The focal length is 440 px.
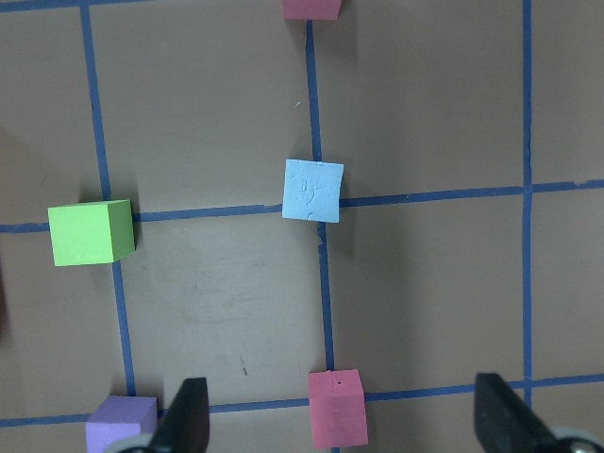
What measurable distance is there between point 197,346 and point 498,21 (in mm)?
507

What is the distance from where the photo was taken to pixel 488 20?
1.584ft

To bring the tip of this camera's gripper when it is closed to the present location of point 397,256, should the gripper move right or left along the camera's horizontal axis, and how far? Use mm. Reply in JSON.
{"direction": "right", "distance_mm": 97}

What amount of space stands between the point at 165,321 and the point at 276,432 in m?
0.19

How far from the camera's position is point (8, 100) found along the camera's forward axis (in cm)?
48.5

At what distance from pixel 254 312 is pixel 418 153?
267 mm

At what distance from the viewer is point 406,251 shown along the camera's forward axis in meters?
0.51

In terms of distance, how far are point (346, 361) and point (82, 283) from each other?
1.070ft

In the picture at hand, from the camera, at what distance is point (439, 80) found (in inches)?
19.30

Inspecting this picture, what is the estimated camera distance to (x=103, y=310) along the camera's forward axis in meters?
0.52

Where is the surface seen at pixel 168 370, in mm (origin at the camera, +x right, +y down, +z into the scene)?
(-164, 171, 527)

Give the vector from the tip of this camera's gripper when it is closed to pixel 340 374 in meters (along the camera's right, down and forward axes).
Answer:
(0.030, 0.116, 0.361)

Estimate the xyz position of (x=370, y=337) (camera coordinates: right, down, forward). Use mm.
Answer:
(79, 131, 526)

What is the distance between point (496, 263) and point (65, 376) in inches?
20.97

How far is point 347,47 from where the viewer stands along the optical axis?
48.4 centimetres

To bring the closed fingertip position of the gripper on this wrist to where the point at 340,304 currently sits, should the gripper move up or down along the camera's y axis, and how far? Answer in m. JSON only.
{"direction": "down", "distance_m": 0.033}

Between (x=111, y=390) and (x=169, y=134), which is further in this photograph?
(x=111, y=390)

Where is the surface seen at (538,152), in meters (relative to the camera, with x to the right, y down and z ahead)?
(0.268, -0.087, 0.502)

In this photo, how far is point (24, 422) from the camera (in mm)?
532

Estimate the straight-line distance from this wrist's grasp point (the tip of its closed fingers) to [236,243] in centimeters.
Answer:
36.3

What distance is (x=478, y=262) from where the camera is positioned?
517 millimetres

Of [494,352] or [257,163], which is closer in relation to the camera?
[257,163]

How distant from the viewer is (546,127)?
0.50m

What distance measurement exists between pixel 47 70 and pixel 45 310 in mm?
275

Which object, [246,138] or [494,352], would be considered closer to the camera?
[246,138]
